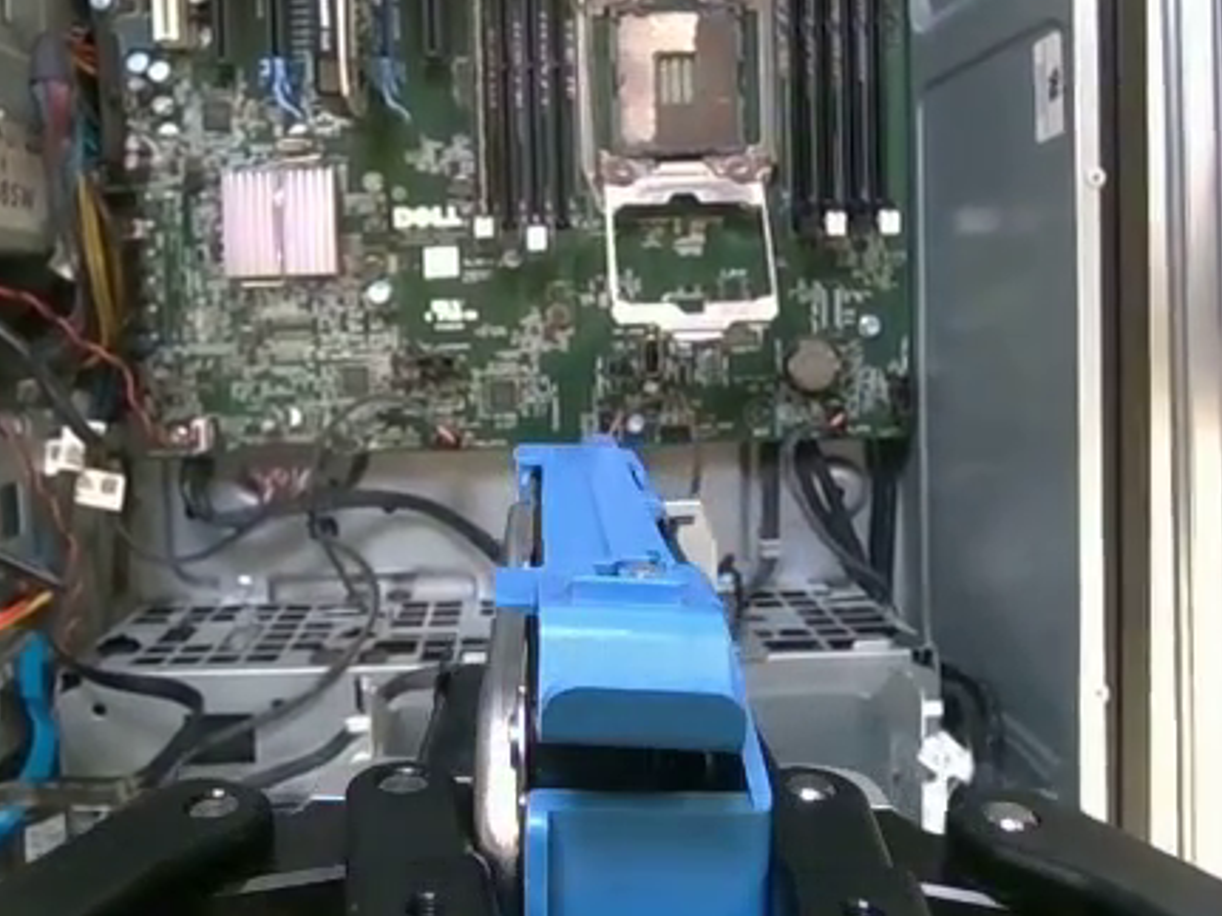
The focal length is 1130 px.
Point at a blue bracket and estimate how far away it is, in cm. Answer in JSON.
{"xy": [645, 883], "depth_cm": 10.0}
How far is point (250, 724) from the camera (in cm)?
37.2
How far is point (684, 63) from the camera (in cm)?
44.1
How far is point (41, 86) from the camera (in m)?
0.376
